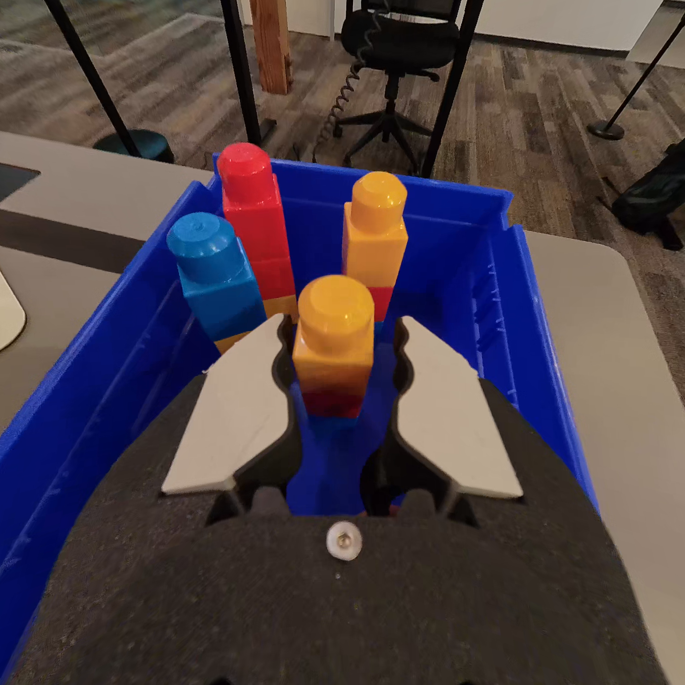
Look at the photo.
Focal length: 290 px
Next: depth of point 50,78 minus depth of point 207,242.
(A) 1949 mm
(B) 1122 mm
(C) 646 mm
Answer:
A
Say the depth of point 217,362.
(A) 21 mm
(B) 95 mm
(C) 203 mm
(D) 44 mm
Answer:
B
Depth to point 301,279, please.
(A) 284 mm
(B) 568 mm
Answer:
A
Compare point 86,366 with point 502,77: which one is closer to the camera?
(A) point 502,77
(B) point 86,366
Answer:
B
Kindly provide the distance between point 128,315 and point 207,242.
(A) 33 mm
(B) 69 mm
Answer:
B
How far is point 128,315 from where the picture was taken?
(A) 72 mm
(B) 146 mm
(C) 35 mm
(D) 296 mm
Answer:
B
